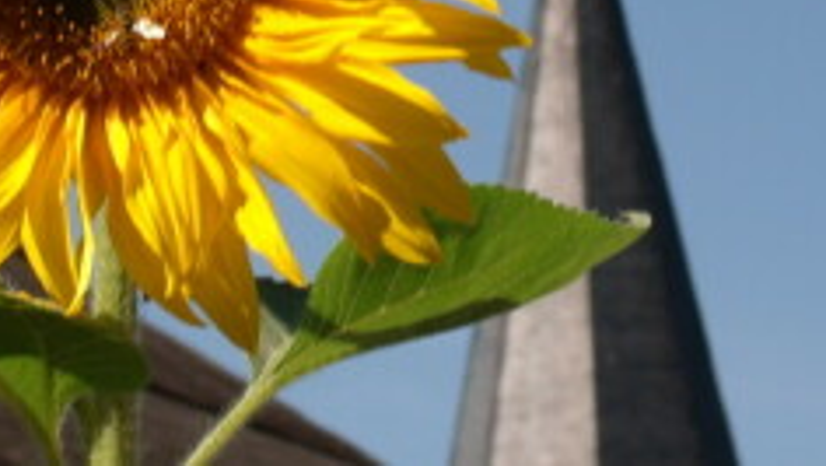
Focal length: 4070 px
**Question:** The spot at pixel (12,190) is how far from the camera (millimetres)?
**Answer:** 875 millimetres

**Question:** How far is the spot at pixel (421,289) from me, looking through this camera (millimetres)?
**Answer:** 897 millimetres

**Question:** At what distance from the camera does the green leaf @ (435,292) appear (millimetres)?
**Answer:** 895 millimetres

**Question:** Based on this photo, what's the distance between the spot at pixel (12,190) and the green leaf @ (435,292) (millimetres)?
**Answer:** 96 millimetres

